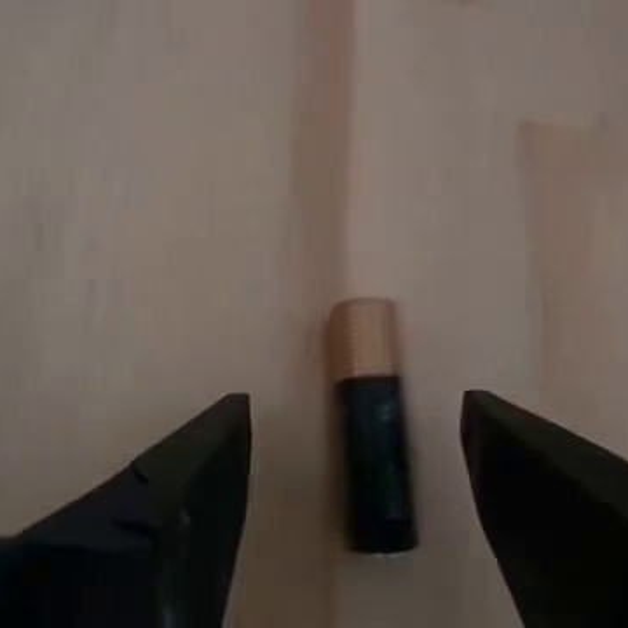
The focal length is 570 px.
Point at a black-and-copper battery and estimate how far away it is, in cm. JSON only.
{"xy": [370, 424], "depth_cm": 10.6}
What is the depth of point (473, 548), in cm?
11.6
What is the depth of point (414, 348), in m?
0.126
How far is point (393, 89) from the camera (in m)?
0.144
